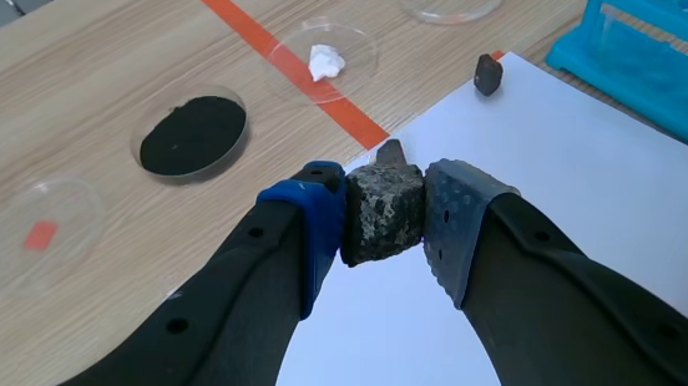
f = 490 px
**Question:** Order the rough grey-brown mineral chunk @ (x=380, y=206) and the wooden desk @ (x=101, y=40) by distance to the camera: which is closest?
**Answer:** rough grey-brown mineral chunk

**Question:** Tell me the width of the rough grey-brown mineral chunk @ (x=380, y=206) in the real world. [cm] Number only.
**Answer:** 2.3

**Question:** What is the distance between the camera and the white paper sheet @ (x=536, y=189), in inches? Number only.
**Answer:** 11.8

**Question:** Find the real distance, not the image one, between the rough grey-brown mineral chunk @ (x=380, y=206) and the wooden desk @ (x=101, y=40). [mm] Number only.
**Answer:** 424

